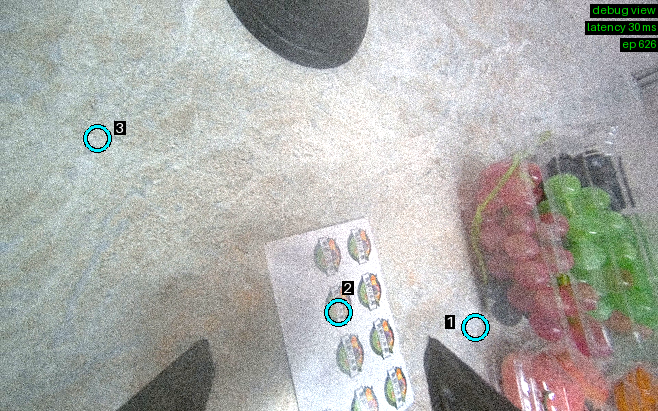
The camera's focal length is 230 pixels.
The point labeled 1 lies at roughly eighteen centimetres from the camera.
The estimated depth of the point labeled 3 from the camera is eleven centimetres.
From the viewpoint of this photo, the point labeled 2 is fourteen centimetres away.
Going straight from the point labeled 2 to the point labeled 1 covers twelve centimetres.
